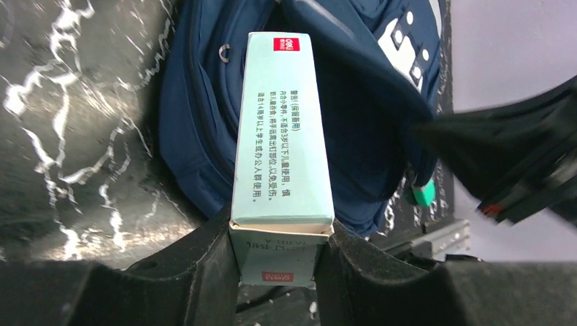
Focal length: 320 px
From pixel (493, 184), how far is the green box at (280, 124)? distance from pixel (493, 184) to the green box at (280, 124) is roughly 0.183 m
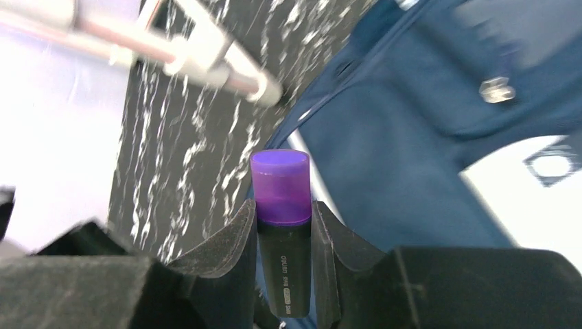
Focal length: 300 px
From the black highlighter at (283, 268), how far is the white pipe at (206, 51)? distance from the black highlighter at (283, 268) to the white pipe at (206, 51) is roughly 0.233 m
